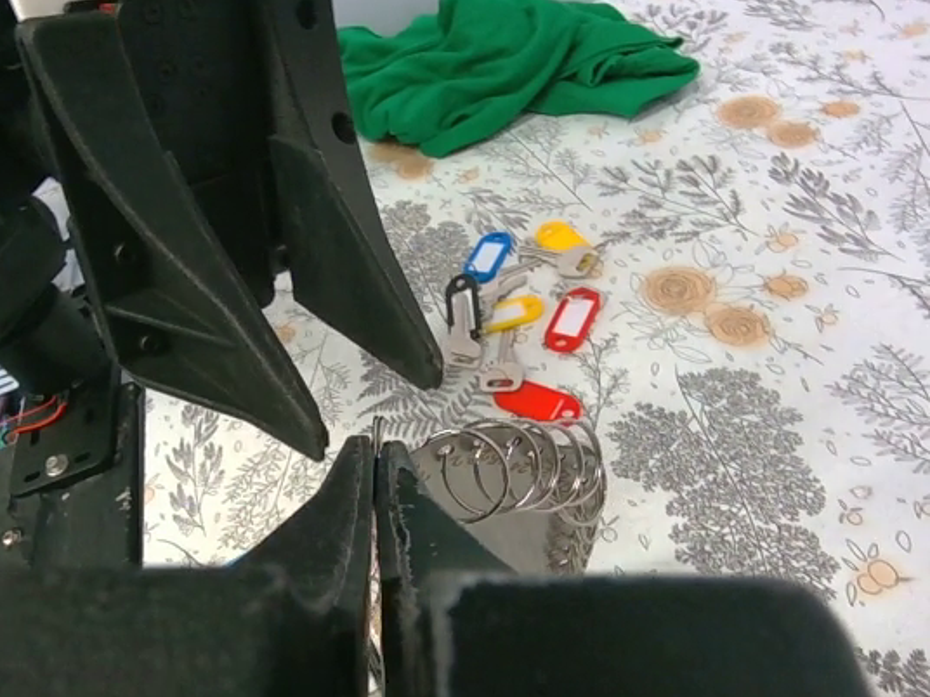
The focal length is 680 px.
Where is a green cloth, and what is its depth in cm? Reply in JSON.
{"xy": [441, 85], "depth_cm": 52.2}
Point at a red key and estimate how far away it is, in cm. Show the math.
Pixel: (538, 403)
Endpoints: (505, 391), (581, 417)
Span in the image = √((581 - 505)² + (417 - 391)²) = 80 px
True span ≈ 4.3 cm
Depth = focal length × true span / span in the image = 680 × 4.3 / 80 = 36.5 cm
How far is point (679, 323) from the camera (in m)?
0.373
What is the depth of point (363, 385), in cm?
40.9
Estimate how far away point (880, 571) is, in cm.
26.8
